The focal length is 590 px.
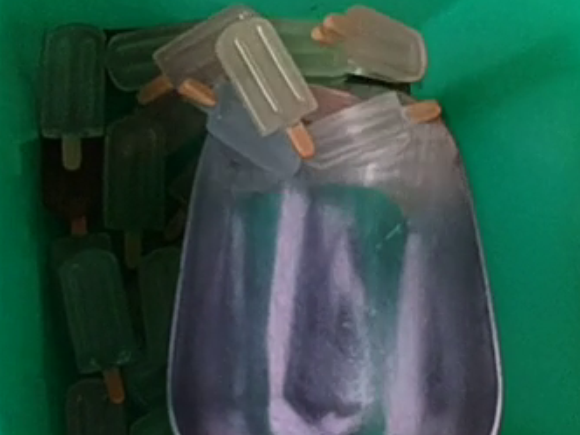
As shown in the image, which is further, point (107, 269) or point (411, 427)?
point (107, 269)

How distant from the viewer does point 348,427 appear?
9.7 cm

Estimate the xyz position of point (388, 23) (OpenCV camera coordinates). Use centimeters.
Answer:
(2.4, -4.8, 14.0)

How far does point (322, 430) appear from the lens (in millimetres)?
97

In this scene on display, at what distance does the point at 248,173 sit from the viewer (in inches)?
4.40

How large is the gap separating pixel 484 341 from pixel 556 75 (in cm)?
5.6

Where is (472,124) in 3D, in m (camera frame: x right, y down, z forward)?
(0.043, -0.022, 0.135)

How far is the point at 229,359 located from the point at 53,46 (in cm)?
7.8

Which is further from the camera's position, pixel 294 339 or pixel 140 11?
pixel 140 11

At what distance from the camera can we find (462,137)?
0.14 metres

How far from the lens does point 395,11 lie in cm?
13.7

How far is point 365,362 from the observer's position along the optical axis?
0.333ft

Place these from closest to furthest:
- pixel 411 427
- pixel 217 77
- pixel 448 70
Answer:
pixel 411 427 → pixel 217 77 → pixel 448 70

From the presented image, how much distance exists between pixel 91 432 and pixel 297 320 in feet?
0.19

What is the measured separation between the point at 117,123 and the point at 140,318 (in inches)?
1.77

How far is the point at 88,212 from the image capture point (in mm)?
130

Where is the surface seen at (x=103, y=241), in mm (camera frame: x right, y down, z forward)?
(-42, 5, 130)

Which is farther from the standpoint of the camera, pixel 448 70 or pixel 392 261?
pixel 448 70

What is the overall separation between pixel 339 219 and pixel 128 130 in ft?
0.18

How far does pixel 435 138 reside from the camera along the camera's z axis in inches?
4.63

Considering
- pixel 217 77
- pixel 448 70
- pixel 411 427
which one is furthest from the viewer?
pixel 448 70

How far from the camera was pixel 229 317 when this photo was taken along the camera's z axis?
10.3 cm
